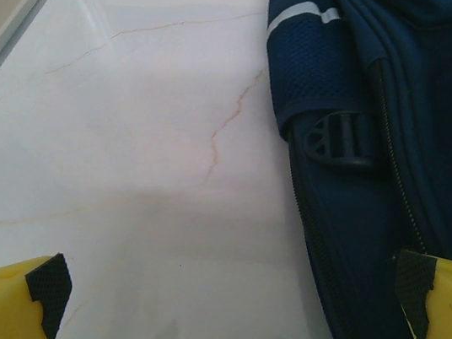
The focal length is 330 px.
Robot, how far forward along the gripper's pointing direction is the black buckle near (x=339, y=137) from your fingertips? [millimeters] ~77 mm
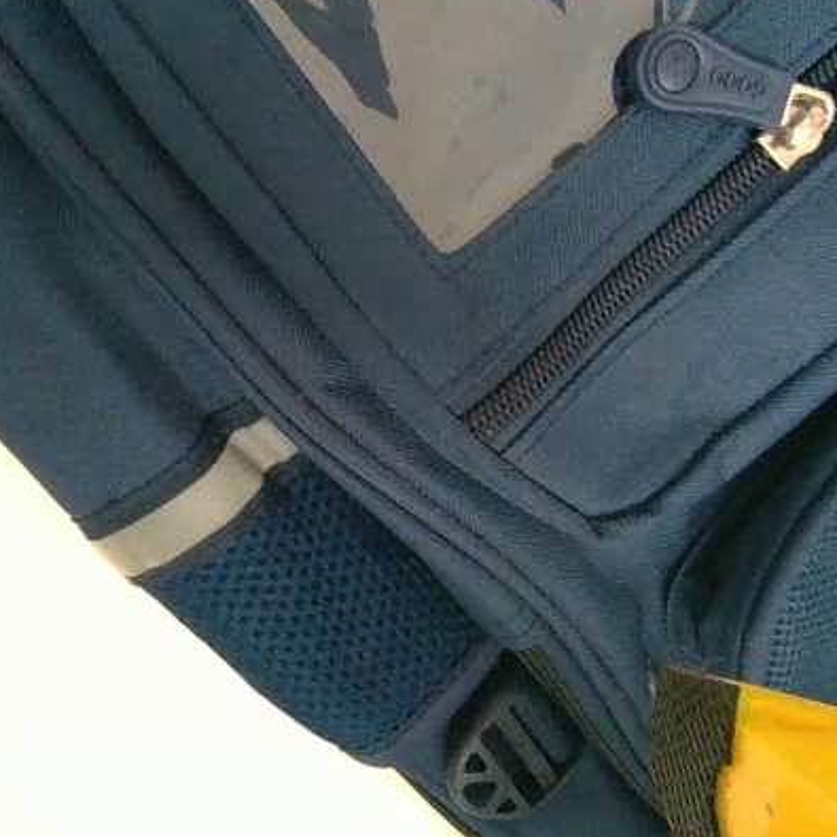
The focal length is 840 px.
Robot, how far forward along the gripper's pointing direction is the buckle near (x=511, y=753) from your fingertips? [millimeters] ~65 mm
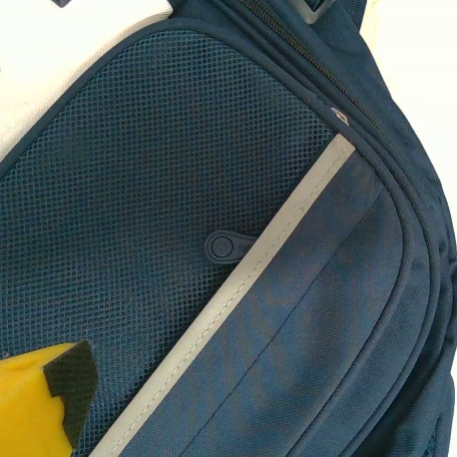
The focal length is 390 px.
Robot, how far forward along the gripper's pointing direction is the bag near (x=211, y=228) from your fingertips? [millimeters] ~72 mm
